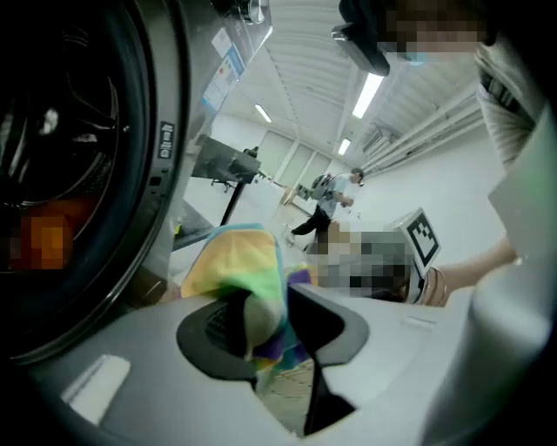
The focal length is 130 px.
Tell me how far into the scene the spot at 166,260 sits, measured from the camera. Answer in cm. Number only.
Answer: 29.9
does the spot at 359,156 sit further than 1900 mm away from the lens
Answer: Yep
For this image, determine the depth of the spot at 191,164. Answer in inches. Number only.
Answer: 8.6
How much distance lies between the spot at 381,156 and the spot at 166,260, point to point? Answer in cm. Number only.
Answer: 378.5
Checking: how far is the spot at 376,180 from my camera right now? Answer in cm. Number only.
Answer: 306.9
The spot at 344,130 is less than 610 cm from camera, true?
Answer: Yep
